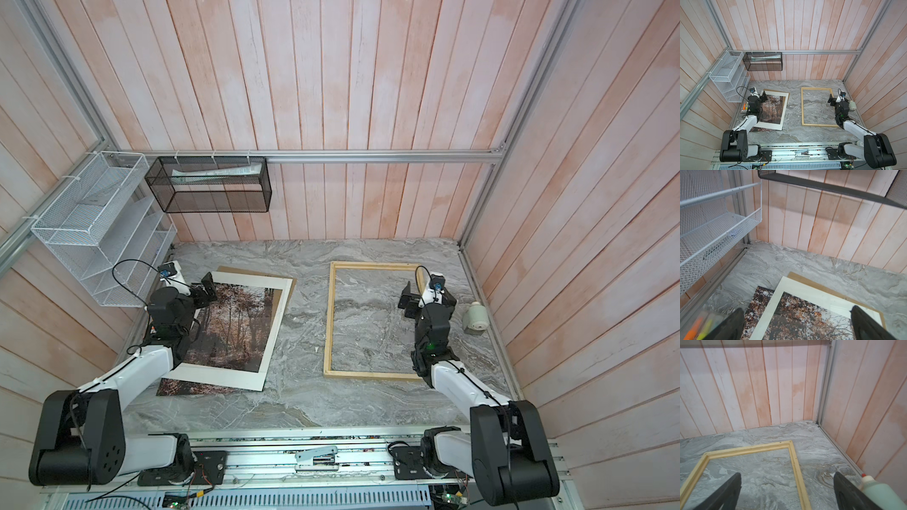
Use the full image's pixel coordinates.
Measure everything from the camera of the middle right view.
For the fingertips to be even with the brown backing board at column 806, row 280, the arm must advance 224 mm.
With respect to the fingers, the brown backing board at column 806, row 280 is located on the right.
